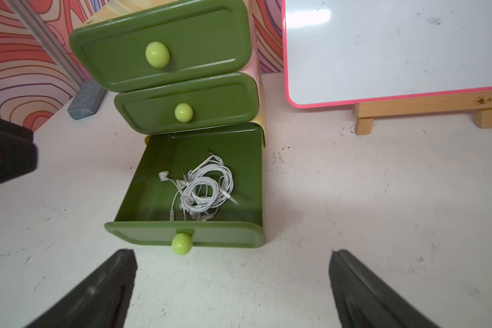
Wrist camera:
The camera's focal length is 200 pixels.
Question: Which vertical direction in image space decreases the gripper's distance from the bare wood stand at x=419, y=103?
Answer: up

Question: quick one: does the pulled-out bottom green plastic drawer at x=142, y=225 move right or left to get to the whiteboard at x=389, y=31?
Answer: right

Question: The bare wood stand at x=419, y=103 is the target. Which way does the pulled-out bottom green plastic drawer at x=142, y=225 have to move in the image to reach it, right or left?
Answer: right

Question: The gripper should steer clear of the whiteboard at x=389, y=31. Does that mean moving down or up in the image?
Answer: down

